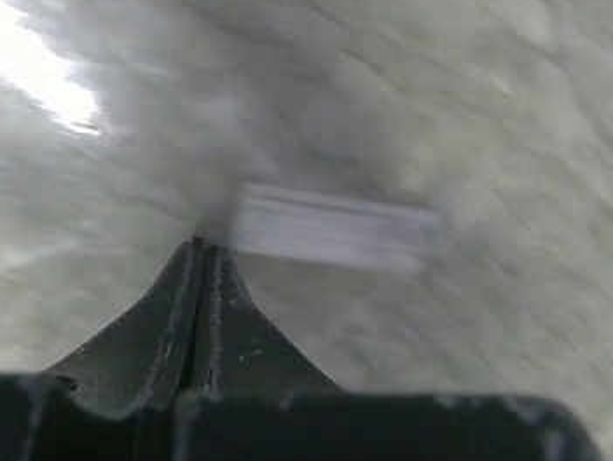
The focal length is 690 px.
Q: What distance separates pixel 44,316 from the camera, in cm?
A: 15.6 centimetres or so.
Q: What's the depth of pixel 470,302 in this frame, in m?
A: Roughly 0.167 metres from the viewpoint.
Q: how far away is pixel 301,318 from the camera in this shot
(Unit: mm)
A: 164 millimetres.
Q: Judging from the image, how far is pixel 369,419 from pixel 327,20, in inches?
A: Approximately 4.4 inches.
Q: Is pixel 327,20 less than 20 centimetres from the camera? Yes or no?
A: yes
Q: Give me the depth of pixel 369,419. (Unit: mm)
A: Pixel 369,419 sits about 34 millimetres away.
